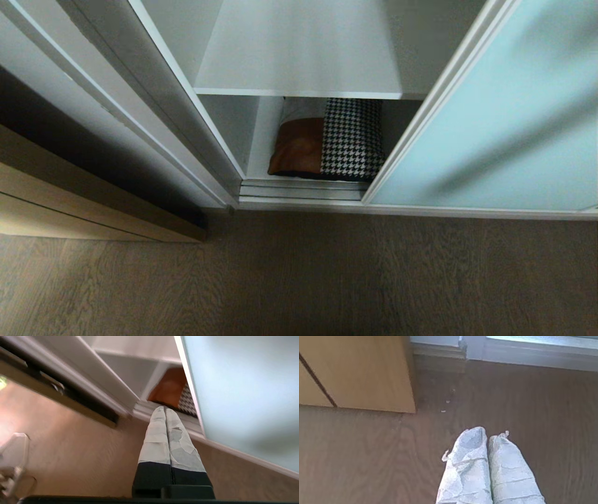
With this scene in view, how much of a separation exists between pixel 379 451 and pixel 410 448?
0.200ft

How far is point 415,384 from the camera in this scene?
2.234 feet

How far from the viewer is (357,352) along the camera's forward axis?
21.49 inches

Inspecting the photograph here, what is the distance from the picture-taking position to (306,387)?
2.188 ft

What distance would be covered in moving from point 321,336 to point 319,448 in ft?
0.955

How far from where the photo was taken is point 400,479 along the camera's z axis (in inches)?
28.27

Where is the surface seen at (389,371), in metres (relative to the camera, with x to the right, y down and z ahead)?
(-0.090, -0.074, 0.591)

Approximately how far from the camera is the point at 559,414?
2.542 feet

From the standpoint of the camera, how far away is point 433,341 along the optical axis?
28.86 inches

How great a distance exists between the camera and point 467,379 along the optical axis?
79.6cm

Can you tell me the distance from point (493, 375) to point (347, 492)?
14.81 inches

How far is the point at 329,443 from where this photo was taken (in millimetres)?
738

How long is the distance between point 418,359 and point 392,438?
16.7cm

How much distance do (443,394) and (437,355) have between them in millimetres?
79

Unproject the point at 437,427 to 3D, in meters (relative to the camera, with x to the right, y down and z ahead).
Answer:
(-0.021, 0.017, 0.757)

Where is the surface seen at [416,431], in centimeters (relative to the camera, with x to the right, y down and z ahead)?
(-6.3, 2.3, 75.4)

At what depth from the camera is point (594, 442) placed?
2.481 feet

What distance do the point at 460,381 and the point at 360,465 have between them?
0.264 meters
